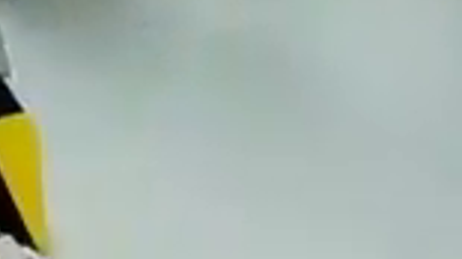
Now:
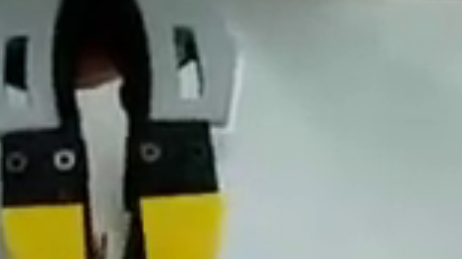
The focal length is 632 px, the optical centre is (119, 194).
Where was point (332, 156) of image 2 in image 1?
[101, 104]
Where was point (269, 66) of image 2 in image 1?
[45, 47]
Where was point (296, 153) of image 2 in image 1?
[65, 108]
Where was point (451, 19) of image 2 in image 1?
out of view
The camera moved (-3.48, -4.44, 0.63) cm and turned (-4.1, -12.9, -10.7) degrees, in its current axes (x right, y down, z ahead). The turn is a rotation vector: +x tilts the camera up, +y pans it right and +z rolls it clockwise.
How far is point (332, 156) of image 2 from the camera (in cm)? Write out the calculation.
In image 1: (101, 104)
Lens distortion: too large to triangulate
Depth by eye ≈ 30.8 cm
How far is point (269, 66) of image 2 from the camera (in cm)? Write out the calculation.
In image 1: (45, 47)
Lens distortion: too large to triangulate
Depth by eye ≈ 40.8 cm
